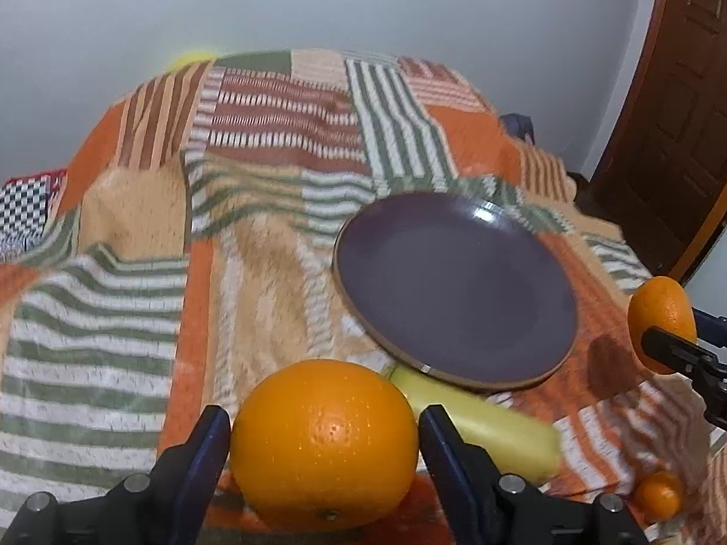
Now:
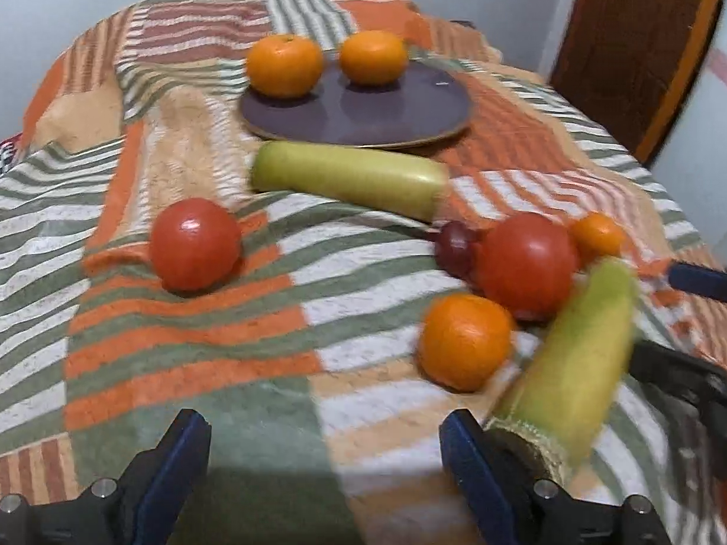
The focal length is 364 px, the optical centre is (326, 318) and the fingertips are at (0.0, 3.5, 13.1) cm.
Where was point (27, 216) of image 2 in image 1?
[74, 368]
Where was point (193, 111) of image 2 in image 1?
[281, 260]
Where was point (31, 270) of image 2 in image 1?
[85, 450]
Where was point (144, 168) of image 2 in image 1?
[219, 331]
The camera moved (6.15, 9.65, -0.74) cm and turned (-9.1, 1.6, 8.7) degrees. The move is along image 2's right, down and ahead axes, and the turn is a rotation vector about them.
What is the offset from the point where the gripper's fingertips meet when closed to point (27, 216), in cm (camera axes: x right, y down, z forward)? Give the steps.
Same point in image 1: (74, 368)
Lens distortion: too large to triangulate
Depth ~ 18.7 cm
Right of the camera ~ -21.4 cm
Down from the camera ~ -7.3 cm
From the fingertips = (right, down, depth) - fingertips = (-21.4, -7.3, 18.7) - (0.0, 3.5, 13.1) = (-21.4, -10.8, 5.6) cm
Would the fingertips close on that exact spot? no
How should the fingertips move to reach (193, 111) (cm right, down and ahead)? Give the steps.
Same point in image 1: (281, 260)
Lens distortion: too large to triangulate
Depth ~ 24.9 cm
Right of the camera ~ -10.9 cm
Down from the camera ~ -17.0 cm
From the fingertips = (right, down, depth) - fingertips = (-10.9, -17.0, 24.9) - (0.0, 3.5, 13.1) = (-10.9, -20.5, 11.8) cm
Would the fingertips close on that exact spot? no
